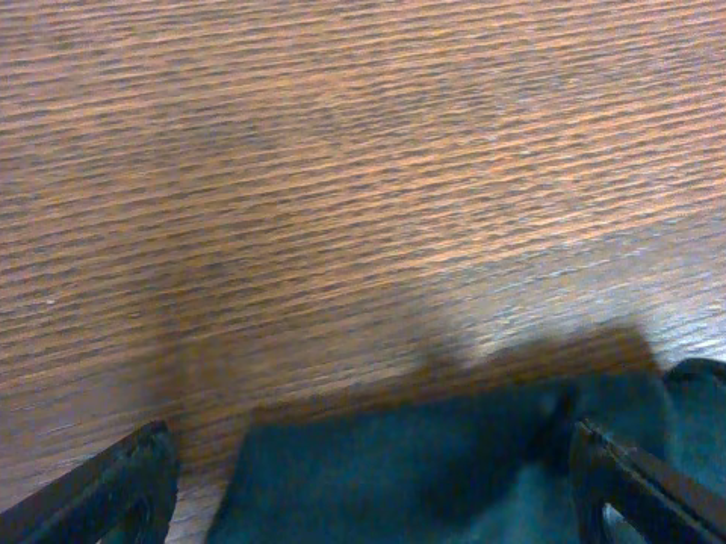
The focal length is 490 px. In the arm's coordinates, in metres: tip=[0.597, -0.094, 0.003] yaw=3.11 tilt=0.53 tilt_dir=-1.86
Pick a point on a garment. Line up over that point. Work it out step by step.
Garment: pixel (442, 470)
Where the gripper would land: (365, 435)
Gap right in the image ≈ 0.016 m
Gap up in the image ≈ -0.007 m
Image right, in the arm's axes = (cos(yaw), sin(yaw)) = (cos(3.11), sin(3.11)) = (-1.000, 0.032)
Image up, in the arm's axes = (-sin(yaw), cos(yaw)) = (-0.032, -1.000)
Move = gap right × image right + gap up × image up = 0.016 × (-1.000, 0.032) + (-0.007) × (-0.032, -1.000) = (-0.016, 0.008) m
New position = tip + move = (0.597, -0.094) + (-0.016, 0.008) = (0.581, -0.086) m
Length of the move = √((-0.016)² + 0.008²) = 0.018 m
Already lined up (within 0.02 m)? 0.018 < 0.02, so yes
